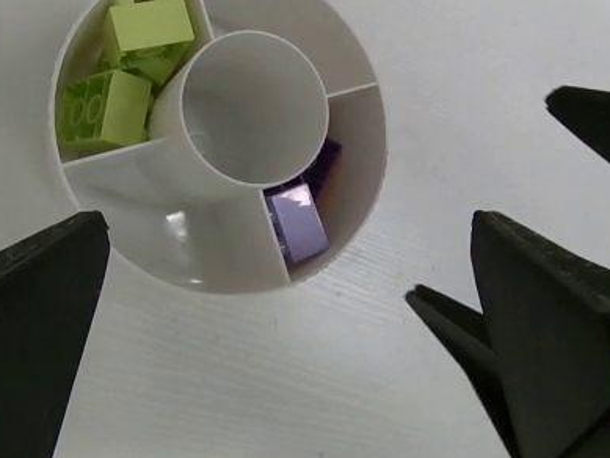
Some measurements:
<question>If a strip of tape covers one side edge of the picture far enough to hide the white divided cup but not the green lego located at [145, 35], which edge is it on: left or right?</question>
<answer>right</answer>
<question>To push the green lego located at [145, 35] off the nearer of the photo's left and right edges, which side of it do I poke, left or right?</question>
<answer>right</answer>
